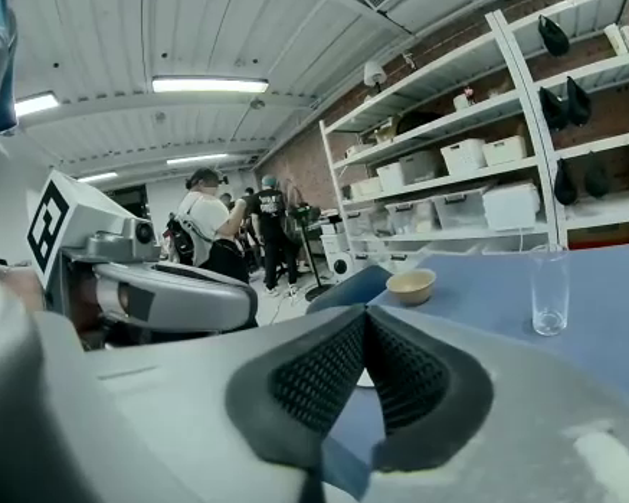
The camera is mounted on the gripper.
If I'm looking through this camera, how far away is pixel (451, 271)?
0.53 m
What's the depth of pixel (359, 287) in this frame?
0.63 m
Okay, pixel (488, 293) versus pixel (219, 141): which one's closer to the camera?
Pixel (488, 293)
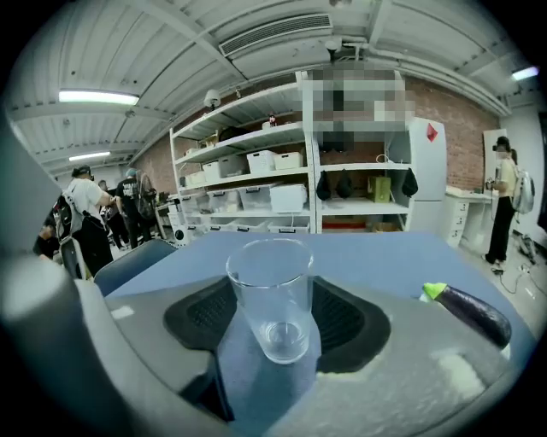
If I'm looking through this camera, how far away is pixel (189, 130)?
1.41 m
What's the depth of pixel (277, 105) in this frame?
1.26 m
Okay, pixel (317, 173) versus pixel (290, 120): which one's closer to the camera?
Pixel (317, 173)
